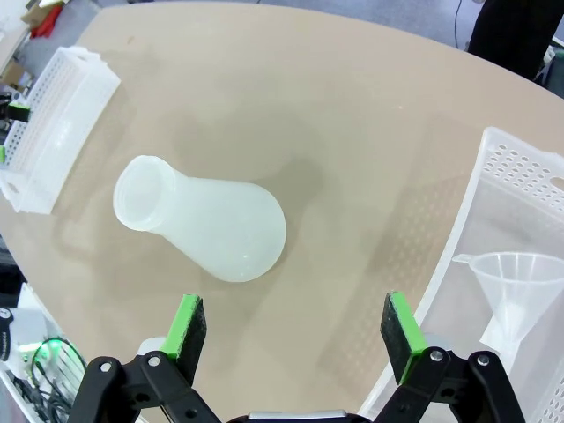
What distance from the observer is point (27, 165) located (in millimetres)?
506

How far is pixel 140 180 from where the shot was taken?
0.616 ft

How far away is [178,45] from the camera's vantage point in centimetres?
44.6

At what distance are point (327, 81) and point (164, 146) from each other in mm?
228

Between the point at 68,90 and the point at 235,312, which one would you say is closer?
the point at 235,312

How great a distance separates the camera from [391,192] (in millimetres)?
308

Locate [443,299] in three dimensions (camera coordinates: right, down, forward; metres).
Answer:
(0.152, 0.079, 0.272)

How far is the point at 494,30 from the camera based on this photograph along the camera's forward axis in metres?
0.63

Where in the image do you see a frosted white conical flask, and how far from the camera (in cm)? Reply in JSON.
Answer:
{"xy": [206, 225], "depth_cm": 22.2}

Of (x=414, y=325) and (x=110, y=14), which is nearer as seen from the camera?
(x=414, y=325)

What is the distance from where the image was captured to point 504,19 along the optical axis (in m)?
0.57

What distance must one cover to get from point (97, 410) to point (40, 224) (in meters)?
0.56

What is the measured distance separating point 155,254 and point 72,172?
9.84 inches

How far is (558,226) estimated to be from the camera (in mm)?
248

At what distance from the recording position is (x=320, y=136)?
342mm

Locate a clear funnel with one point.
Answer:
[519, 283]

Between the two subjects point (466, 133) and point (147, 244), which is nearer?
point (466, 133)

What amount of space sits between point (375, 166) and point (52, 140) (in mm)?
473

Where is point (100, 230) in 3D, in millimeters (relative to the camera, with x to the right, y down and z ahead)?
(-264, 20, 407)
